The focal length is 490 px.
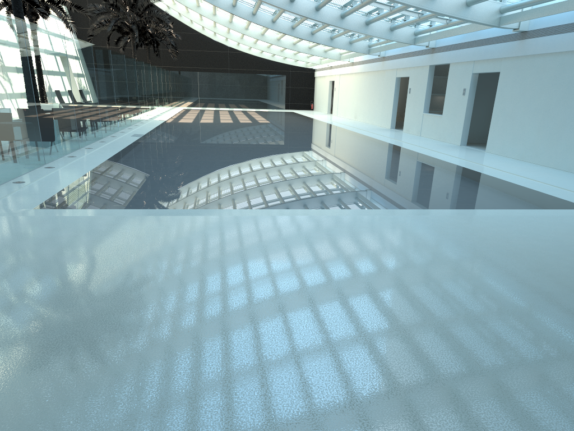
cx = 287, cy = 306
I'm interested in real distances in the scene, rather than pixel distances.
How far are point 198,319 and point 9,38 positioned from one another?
26.5ft

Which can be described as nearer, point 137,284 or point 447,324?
point 447,324

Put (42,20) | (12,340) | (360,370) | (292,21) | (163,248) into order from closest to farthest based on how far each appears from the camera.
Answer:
1. (360,370)
2. (12,340)
3. (163,248)
4. (292,21)
5. (42,20)

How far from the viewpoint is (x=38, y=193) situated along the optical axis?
7725 mm

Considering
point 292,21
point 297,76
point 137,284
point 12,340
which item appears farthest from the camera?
point 297,76

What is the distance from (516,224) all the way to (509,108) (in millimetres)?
9093

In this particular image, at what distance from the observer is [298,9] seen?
17444mm

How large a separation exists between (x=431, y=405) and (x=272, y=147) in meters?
13.5

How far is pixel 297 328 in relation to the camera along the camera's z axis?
3.58 meters

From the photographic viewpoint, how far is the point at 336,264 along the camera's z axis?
493 cm

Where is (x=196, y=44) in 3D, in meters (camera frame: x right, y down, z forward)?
(-7.25, -20.96, 39.15)

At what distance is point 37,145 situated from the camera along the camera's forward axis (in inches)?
385

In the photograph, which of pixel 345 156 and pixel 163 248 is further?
pixel 345 156

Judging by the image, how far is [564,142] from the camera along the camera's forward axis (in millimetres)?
11759

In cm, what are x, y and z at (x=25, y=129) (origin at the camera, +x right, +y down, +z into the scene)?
(-492, -332, 920)

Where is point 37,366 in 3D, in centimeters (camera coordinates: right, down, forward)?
(-153, 36, 299)

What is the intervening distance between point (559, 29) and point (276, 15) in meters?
13.2

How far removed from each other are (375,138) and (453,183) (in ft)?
32.7

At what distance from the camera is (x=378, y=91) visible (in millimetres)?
25358

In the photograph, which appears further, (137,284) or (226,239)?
(226,239)

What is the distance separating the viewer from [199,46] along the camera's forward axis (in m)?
39.2

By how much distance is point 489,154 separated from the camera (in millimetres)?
14721

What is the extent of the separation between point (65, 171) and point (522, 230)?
8.34 metres
